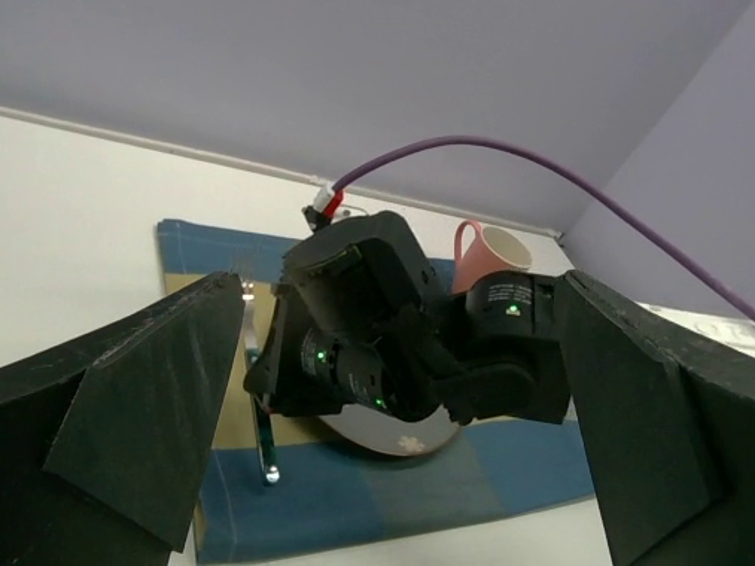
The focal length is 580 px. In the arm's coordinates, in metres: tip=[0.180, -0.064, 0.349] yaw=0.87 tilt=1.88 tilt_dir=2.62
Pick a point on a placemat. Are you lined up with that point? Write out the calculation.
Placemat: at (343, 495)
Going straight down, the gripper lands: below the image
Error right in the image ≈ 0.114 m
Error up in the image ≈ 0.177 m
Image right, in the arm's axes = (cos(yaw), sin(yaw)) = (cos(0.87), sin(0.87)) = (0.645, 0.764)
Image up, in the arm's axes = (-sin(yaw), cos(yaw)) = (-0.764, 0.645)
Move = error right × image right + error up × image up = 0.114 × (0.645, 0.764) + 0.177 × (-0.764, 0.645) = (-0.062, 0.201) m
Goal = tip + move = (0.180, -0.064) + (-0.062, 0.201) = (0.118, 0.137) m
Length of the move = √((-0.062)² + 0.201²) = 0.210 m
Lined up (within 0.02 m)? 0.210 ≥ 0.02, so no
